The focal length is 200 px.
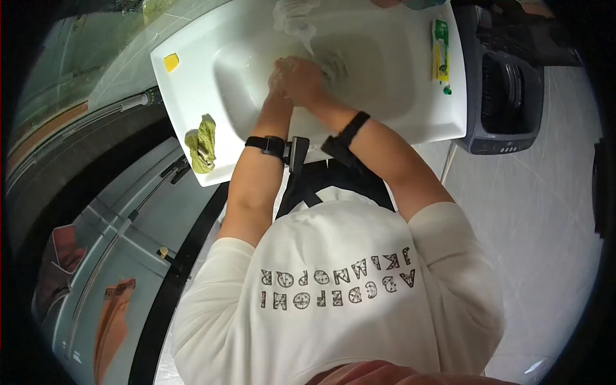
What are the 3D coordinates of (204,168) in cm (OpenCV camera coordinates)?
(-28.2, -5.5, 49.0)

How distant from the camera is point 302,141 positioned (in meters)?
0.369

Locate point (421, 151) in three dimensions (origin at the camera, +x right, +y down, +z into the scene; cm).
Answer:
(90.4, -29.7, 135.8)

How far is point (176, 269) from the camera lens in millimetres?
603

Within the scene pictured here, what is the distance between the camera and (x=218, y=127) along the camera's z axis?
483mm

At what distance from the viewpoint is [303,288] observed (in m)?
0.206

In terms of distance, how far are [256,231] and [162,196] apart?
1005 mm

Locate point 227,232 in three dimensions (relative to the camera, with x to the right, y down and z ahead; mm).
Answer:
(-127, 70, 292)

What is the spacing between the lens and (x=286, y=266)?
230 mm

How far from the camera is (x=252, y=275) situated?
0.208 meters

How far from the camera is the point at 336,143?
0.389 metres

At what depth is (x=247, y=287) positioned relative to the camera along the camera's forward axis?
0.193 metres

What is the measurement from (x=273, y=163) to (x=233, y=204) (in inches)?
3.97

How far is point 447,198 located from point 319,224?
0.660ft

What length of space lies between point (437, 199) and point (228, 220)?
0.330 m

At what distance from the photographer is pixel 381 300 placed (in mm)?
172

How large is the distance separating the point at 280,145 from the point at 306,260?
218 millimetres
